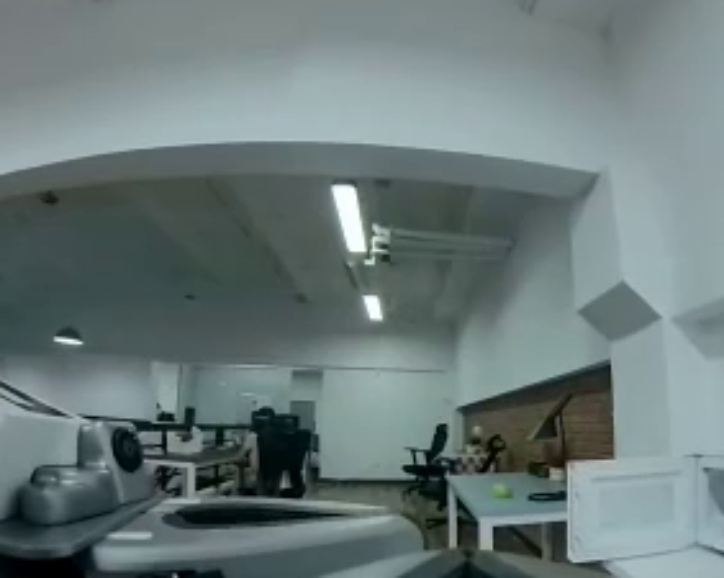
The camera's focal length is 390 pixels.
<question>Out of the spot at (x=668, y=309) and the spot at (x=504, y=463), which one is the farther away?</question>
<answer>the spot at (x=504, y=463)</answer>
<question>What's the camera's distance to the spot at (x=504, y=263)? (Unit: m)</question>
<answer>3.86 meters</answer>
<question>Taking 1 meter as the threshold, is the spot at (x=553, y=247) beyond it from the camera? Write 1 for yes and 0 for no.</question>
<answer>1</answer>
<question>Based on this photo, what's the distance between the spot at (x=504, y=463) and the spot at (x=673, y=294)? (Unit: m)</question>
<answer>3.09 meters</answer>
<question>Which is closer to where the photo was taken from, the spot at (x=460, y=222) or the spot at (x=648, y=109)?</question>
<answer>the spot at (x=648, y=109)</answer>
